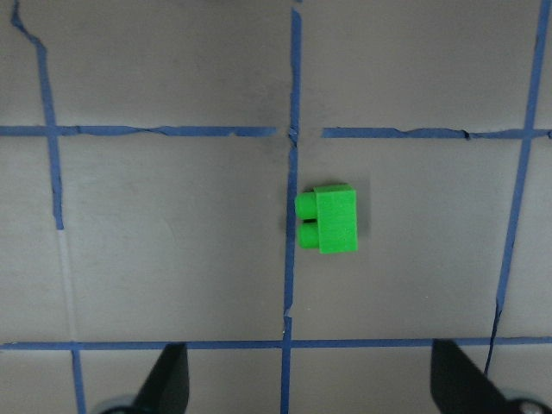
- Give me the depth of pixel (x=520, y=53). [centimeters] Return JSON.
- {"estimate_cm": 38.6}
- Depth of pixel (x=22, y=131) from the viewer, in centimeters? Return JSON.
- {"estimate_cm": 39.0}
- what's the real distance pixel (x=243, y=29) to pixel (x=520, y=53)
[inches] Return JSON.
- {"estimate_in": 10.6}
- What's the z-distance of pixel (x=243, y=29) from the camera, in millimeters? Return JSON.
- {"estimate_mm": 374}
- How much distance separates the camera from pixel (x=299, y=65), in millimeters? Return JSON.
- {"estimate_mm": 383}
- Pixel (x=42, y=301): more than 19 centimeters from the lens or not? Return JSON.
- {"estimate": true}
